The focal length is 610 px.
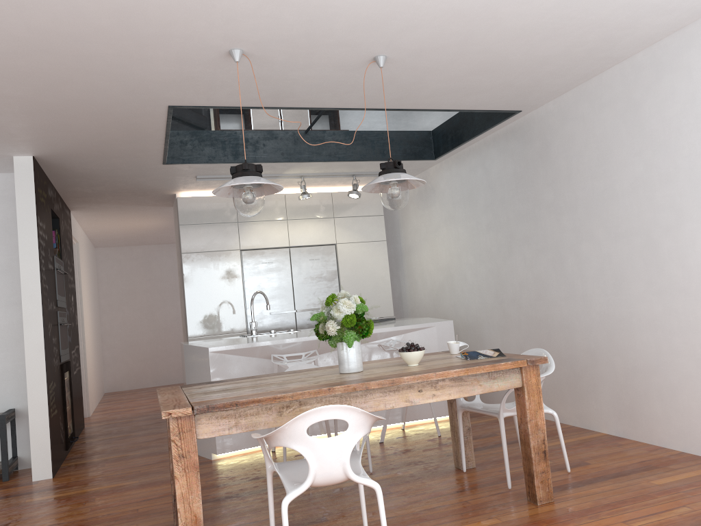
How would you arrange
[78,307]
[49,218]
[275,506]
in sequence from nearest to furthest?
[275,506]
[49,218]
[78,307]

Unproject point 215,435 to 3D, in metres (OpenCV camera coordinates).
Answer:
(-0.58, 0.74, 2.61)

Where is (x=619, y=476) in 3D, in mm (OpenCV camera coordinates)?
(1504, 1191, 3390)

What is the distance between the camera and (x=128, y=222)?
8.33 metres

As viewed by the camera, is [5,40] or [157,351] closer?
[5,40]

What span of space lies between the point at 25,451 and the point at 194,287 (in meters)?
2.24

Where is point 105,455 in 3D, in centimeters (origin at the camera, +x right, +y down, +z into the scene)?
(-214, 168, 530)

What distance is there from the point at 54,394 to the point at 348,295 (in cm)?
307

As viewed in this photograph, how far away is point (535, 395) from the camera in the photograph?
10.2 ft

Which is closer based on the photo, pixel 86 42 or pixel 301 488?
pixel 301 488

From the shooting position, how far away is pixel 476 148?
5752 mm

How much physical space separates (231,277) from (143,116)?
2826 millimetres

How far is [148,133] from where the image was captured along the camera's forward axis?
4.51 m

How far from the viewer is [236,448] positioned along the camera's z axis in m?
4.72

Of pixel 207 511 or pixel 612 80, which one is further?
pixel 612 80

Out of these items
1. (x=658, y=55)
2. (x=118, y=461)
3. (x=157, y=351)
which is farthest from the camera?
(x=157, y=351)

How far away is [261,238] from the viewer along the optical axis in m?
6.86

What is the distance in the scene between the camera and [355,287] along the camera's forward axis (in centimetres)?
716

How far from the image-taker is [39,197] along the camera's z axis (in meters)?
4.93

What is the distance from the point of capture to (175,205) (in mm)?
6934

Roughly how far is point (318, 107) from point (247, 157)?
1532 millimetres

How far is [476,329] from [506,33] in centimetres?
327

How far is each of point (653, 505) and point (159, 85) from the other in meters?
3.49
